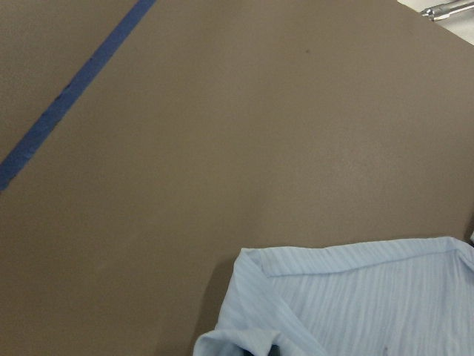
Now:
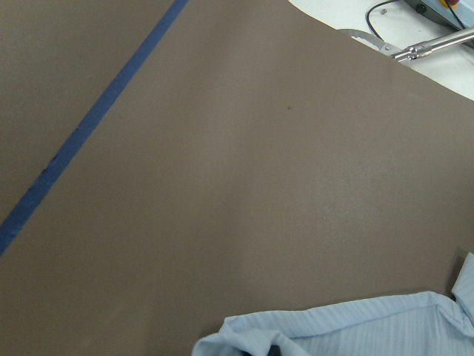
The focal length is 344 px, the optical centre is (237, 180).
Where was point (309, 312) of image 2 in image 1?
[327, 250]
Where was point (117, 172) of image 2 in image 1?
[132, 103]
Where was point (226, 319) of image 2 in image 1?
[243, 249]
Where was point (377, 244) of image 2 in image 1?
[396, 189]
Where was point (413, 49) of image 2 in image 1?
[430, 11]
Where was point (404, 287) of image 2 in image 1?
[423, 232]
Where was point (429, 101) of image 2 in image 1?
[449, 54]
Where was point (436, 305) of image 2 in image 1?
[455, 250]
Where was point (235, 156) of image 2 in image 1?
[253, 95]
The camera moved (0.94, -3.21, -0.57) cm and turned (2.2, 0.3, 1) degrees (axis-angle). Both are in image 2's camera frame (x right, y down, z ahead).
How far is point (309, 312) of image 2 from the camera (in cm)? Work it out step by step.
Match in image 1: (327, 250)
Lens distortion: small
Corrected for the turn = (327, 250) rotated by (-2.2, -0.3, -1) degrees = (327, 262)
Shift in y = 262 − 312 = -50 px
Pixels from centre = 262 − 180 = 82 px
Depth = (focal length × move down − pixels from centre × move ahead) / shift = (344 × (-3.21) − 82 × (-0.57)) / (-50) = (-1104.24 − (-46.74)) / (-50) = -1057.5 / (-50) = 21.1 cm
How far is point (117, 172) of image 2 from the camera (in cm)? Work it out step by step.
Match in image 1: (132, 103)
Lens distortion: small
Corrected for the turn = (132, 103) rotated by (-2.2, -0.3, -1) degrees = (130, 118)
Shift in y = 118 − 172 = -54 px
Pixels from centre = 118 − 180 = -62 px
Depth = (focal length × move down − pixels from centre × move ahead) / shift = (344 × (-3.21) − (-62) × (-0.57)) / (-54) = (-1104.24 − 35.34) / (-54) = -1139.58 / (-54) = 21.1 cm
